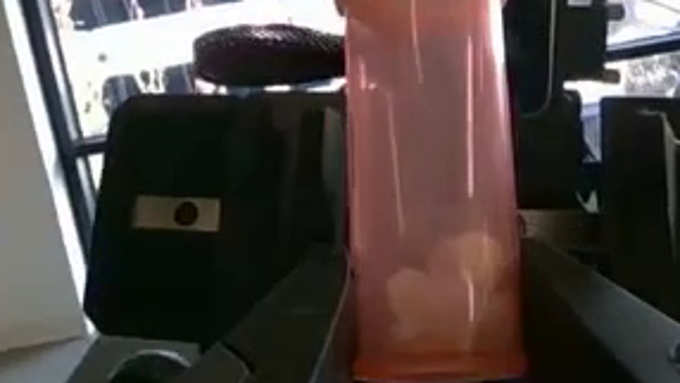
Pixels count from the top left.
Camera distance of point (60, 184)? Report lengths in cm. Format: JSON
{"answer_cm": 357.6}
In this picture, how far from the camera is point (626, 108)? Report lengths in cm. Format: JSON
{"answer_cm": 17.2}
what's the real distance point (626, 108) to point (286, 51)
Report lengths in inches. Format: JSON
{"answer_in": 3.2}
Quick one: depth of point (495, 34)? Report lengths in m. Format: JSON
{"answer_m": 0.107}
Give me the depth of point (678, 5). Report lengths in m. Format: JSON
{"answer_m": 3.390}
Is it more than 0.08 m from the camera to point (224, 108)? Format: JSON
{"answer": true}
